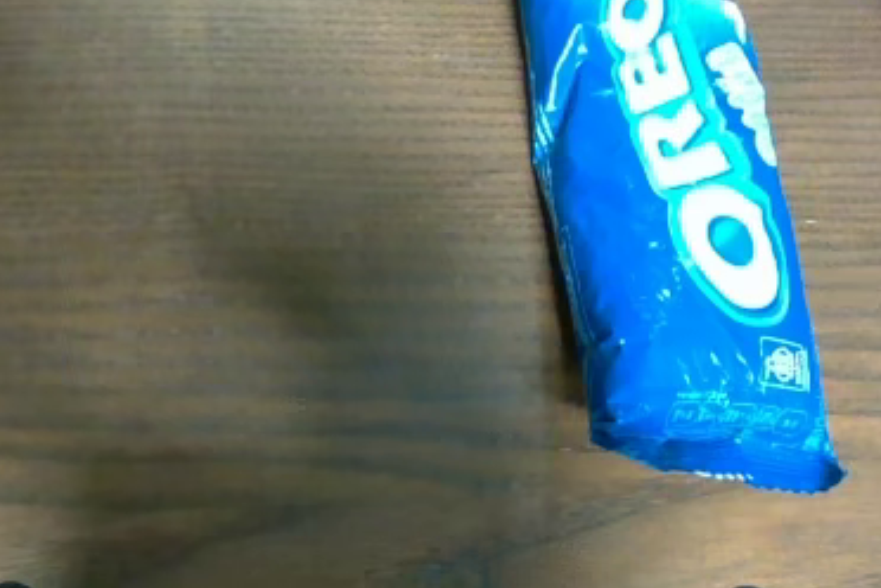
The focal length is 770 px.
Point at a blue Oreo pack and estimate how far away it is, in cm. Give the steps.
Pixel: (652, 126)
Endpoints: (556, 233), (781, 186)
Apparent size = √((781 − 556)² + (233 − 186)²) = 230 px
True size ≈ 5.0 cm
Depth = focal length × true size ÷ apparent size = 770 × 5.0 ÷ 230 = 16.7 cm
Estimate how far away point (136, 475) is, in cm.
16.8
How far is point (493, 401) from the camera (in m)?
0.178
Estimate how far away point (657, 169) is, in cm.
16.9
